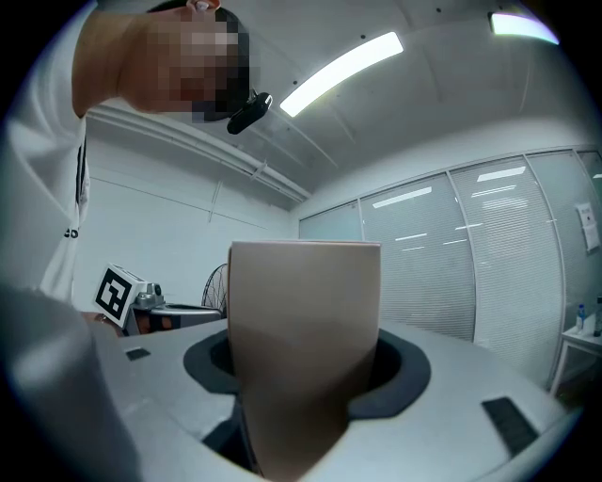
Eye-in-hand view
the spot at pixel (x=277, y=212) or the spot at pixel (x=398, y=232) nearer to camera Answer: spot at pixel (x=398, y=232)
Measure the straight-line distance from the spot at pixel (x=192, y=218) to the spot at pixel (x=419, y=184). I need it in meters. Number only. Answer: 2.77
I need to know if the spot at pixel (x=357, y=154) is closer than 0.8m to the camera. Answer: no
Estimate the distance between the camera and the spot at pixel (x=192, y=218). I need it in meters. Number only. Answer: 1.56
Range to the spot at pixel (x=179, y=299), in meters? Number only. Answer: 1.27
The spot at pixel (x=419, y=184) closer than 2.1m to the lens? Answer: yes
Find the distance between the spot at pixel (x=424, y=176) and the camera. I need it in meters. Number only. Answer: 1.21
